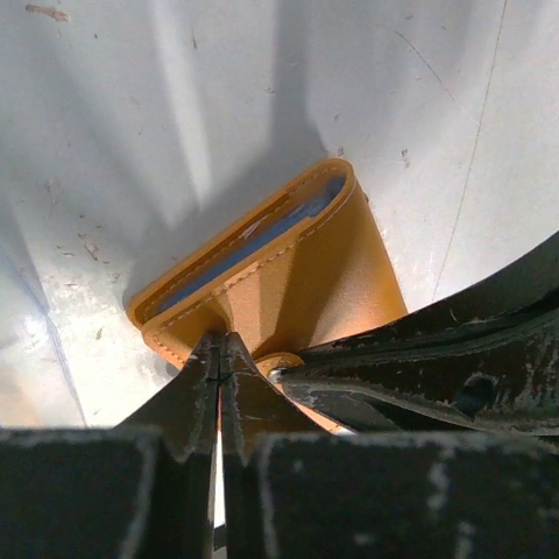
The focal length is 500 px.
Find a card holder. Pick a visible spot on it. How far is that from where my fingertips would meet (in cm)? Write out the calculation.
Where the fingertips would meet: at (220, 344), depth ≈ 14.9 cm
Card holder: at (289, 282), depth ≈ 14.5 cm
Ahead = object depth - fingertip depth = 14.5 - 14.9 = -0.4 cm
Right of the fingertips ≈ 2.0 cm
Down from the fingertips ≈ -1.8 cm
Total distance = √(ahead² + right² + down²) = √((-0.4)² + 2.0² + (-1.8)²) = 2.7 cm
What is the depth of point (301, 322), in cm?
15.6
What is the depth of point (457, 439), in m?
0.034
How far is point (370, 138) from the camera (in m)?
0.146
